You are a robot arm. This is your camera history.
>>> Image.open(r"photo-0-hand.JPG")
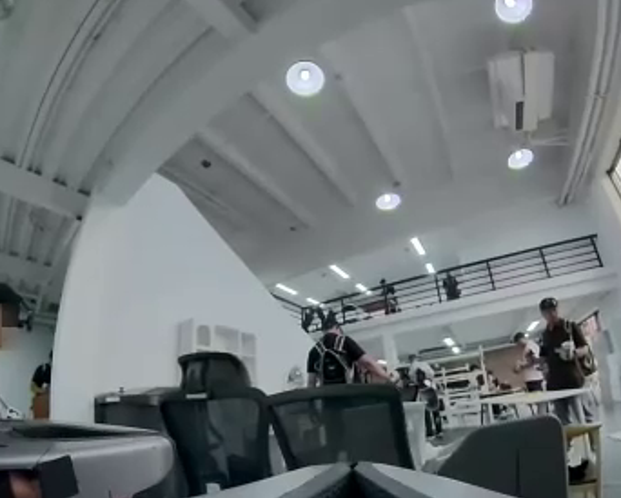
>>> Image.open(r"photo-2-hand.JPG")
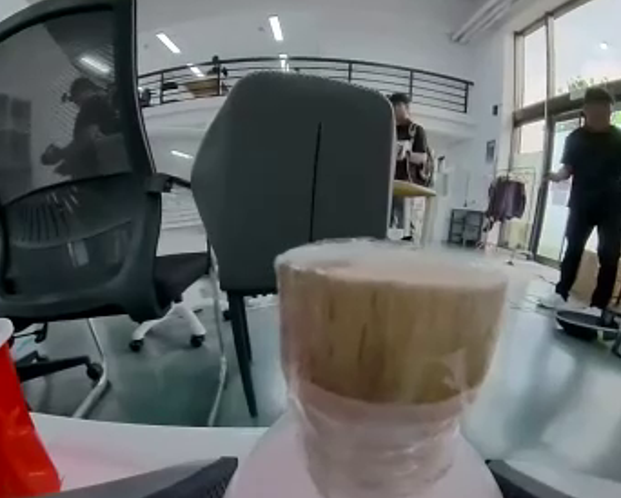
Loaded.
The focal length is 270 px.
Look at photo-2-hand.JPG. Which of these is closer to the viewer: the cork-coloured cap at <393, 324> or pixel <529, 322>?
cork-coloured cap at <393, 324>

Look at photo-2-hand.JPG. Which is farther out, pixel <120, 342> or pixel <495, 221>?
pixel <495, 221>

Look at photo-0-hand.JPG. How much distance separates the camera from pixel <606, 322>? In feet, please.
10.0

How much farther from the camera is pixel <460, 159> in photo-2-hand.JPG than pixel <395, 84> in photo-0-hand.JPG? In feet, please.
3.0

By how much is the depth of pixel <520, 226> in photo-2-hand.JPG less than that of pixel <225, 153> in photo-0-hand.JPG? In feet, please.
3.6

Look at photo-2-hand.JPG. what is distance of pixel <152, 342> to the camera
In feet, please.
3.9

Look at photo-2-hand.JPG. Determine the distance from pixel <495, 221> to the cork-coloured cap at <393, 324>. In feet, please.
15.3

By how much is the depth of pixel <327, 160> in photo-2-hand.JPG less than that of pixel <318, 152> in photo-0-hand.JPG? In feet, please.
14.2

